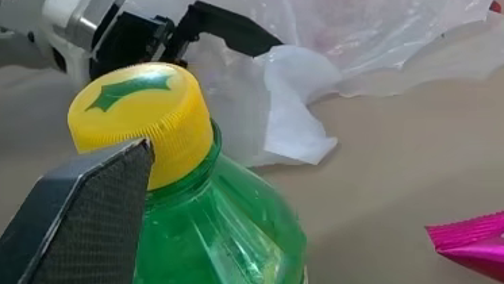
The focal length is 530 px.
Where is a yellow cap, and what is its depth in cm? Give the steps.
Pixel: (153, 99)
Edges: (78, 150), (204, 105)
Span in pixels = √((204 - 78)² + (150 - 105)²) = 134 px
Physical span ≈ 2.9 cm
Depth = focal length · physical span / span in pixels = 530 · 2.9 / 134 = 11.5 cm
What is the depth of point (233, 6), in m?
0.372
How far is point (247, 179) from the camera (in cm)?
14.5
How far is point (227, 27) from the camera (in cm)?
32.7
